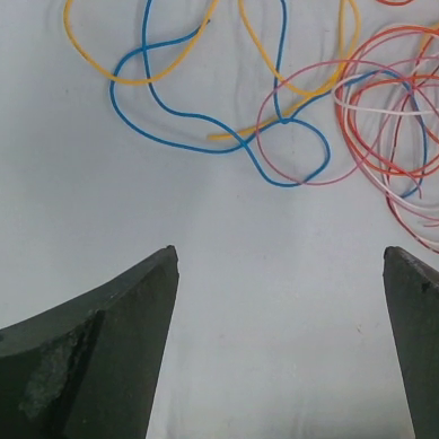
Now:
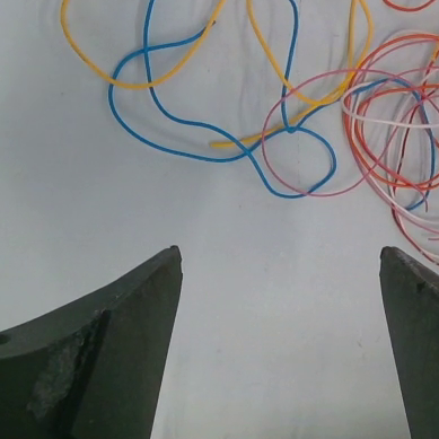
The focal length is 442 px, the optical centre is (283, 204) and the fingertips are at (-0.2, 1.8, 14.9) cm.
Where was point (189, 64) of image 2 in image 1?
[185, 61]
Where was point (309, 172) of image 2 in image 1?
[304, 161]
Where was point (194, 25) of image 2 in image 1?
[190, 24]
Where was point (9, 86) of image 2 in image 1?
[16, 85]
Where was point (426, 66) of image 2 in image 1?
[415, 57]
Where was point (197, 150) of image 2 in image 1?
[195, 142]
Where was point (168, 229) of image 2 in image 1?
[169, 222]
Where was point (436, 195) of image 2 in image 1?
[429, 183]
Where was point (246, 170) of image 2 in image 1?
[243, 161]
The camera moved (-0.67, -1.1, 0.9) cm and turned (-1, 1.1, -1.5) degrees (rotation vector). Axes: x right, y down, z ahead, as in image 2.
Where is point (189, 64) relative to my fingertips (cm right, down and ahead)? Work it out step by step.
Same point in image 1: (185, 61)
Lens distortion: small
With the camera's turn undone = (185, 61) rotated by (1, -1.1, 1.5) degrees = (179, 49)
Shift in y = 49 - 64 = -15 px
Pixels from centre = 49 - 204 = -155 px
Depth = (focal length * move down - pixels from centre * move ahead) / shift = (442 * (-1.1) - (-155) * 0.9) / (-15) = (-486.2 - (-139.5)) / (-15) = -346.7 / (-15) = 23.1 cm
Right of the camera = (x - centre x) * depth / focal length = (189 - 283) * 23.1 / 442 = -4.9 cm
Down from the camera = (y - centre y) * depth / focal length = (64 - 204) * 23.1 / 442 = -7.3 cm
Offset = (right, down, depth) - fingertips = (-4.9, -7.3, 23.1) - (-0.2, 1.8, 14.9) = (-4.7, -9.1, 8.2) cm
Would closing now pinch that exact spot? no
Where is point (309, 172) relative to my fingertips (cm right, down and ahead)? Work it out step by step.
Same point in image 1: (304, 161)
Lens distortion: small
With the camera's turn undone = (304, 161) rotated by (1, -1.1, 1.5) degrees = (297, 154)
Shift in y = 154 - 172 = -18 px
Pixels from centre = 154 - 204 = -50 px
Depth = (focal length * move down - pixels from centre * move ahead) / shift = (442 * (-1.1) - (-50) * 0.9) / (-18) = (-486.2 - (-45)) / (-18) = -441.2 / (-18) = 24.5 cm
Right of the camera = (x - centre x) * depth / focal length = (309 - 283) * 24.5 / 442 = 1.4 cm
Down from the camera = (y - centre y) * depth / focal length = (172 - 204) * 24.5 / 442 = -1.8 cm
Offset = (right, down, depth) - fingertips = (1.4, -1.8, 24.5) - (-0.2, 1.8, 14.9) = (1.6, -3.6, 9.6) cm
Would closing now pinch that exact spot? no
